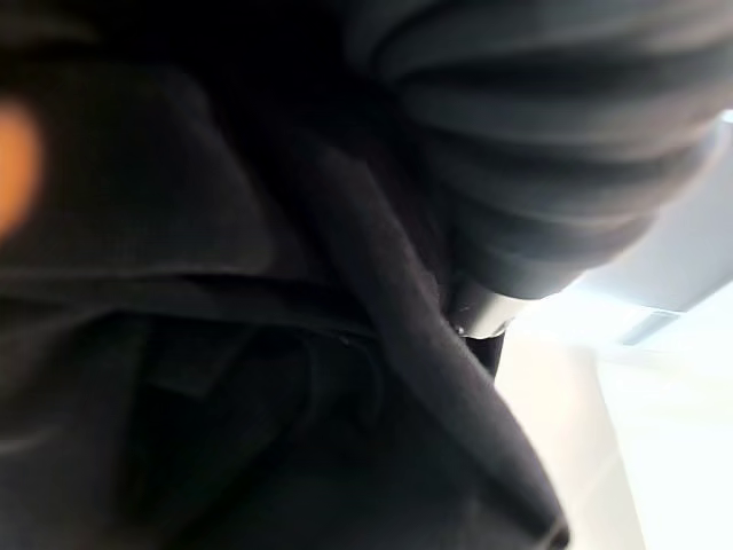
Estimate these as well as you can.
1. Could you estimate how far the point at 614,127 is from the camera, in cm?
about 6.3 cm
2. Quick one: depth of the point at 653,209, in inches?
about 3.1 in
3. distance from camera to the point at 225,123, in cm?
about 7.3 cm
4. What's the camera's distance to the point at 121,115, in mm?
about 61 mm
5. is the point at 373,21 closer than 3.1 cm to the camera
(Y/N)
N
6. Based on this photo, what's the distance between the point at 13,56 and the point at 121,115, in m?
about 0.034 m
